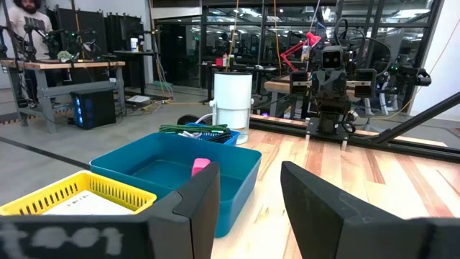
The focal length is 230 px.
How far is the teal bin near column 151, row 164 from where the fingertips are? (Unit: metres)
about 0.448 m
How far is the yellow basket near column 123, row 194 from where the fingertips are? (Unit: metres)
about 0.296 m
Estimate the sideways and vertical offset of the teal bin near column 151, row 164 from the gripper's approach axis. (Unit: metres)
0.189 m to the left / 0.187 m down
